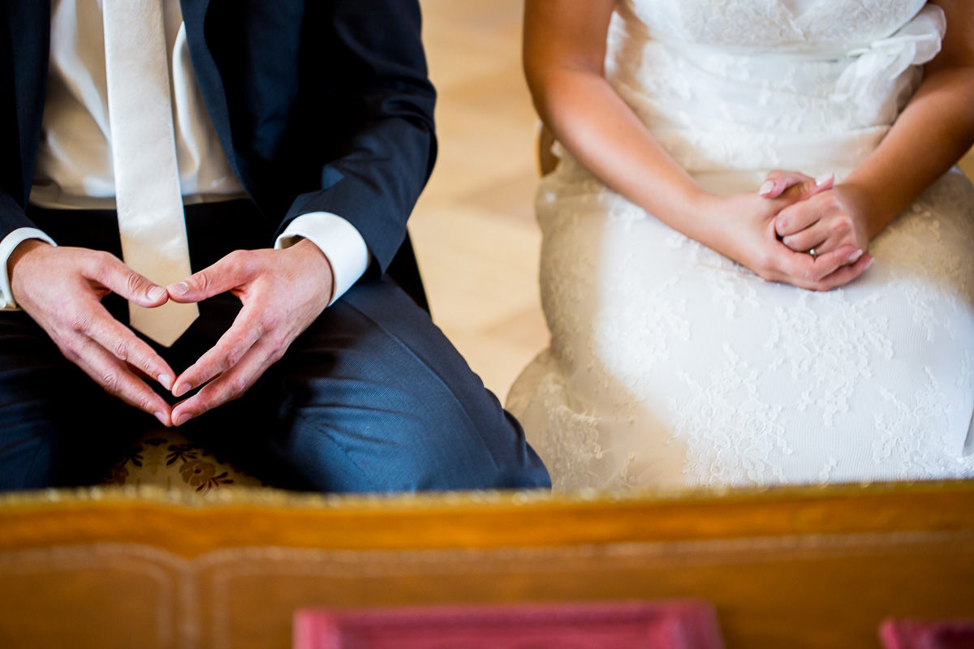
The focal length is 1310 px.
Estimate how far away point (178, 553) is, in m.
0.848
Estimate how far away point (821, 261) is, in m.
1.194
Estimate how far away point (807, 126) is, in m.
1.341
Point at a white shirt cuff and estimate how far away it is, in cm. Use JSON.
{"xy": [331, 245], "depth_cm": 113.5}
